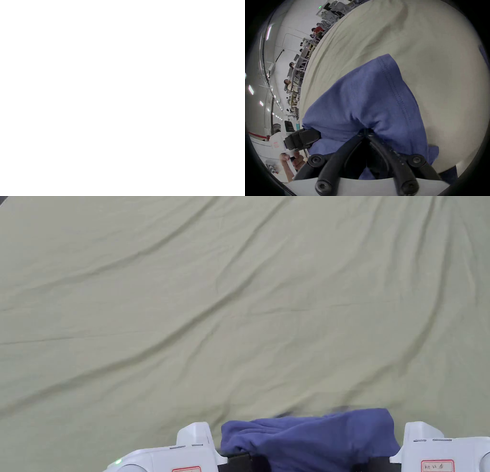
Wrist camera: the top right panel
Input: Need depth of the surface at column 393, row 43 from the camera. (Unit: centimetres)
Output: 10.3
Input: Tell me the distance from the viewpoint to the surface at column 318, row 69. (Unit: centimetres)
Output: 30.6
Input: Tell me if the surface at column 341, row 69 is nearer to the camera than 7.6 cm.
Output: No.
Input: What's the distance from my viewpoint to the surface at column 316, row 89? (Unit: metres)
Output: 0.269
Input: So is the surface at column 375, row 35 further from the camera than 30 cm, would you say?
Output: No.
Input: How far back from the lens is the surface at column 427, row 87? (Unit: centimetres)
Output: 7.4
